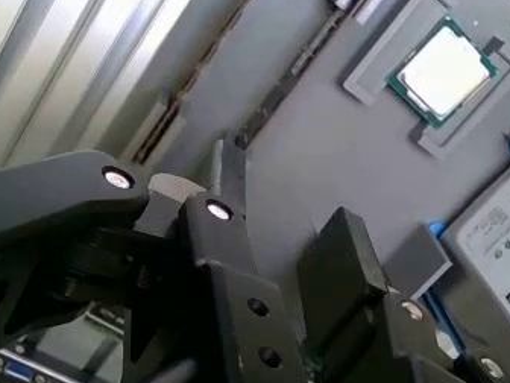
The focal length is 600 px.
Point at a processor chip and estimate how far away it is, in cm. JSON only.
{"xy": [447, 69], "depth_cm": 26.5}
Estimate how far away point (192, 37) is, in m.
0.264
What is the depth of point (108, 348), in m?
0.352
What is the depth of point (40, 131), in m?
0.284
